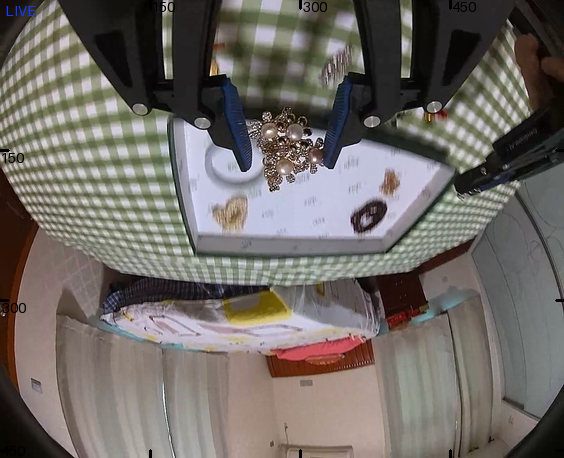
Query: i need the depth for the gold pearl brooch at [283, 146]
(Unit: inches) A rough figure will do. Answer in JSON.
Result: {"result_in": 5}
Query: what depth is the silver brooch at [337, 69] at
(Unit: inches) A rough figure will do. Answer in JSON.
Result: {"result_in": 6}
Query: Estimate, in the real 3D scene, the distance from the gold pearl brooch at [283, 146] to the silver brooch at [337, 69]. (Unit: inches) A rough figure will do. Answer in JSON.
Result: {"result_in": 4}
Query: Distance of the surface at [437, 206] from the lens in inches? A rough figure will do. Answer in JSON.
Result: {"result_in": 13}
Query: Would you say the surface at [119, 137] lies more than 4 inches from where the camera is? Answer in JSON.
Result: {"result": true}
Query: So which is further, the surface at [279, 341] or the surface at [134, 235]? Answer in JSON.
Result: {"result": "surface at [279, 341]"}
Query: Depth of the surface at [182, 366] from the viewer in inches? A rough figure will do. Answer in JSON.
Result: {"result_in": 51}
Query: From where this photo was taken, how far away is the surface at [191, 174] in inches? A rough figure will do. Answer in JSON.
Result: {"result_in": 9}
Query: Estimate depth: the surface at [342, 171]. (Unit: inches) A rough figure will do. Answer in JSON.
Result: {"result_in": 9}
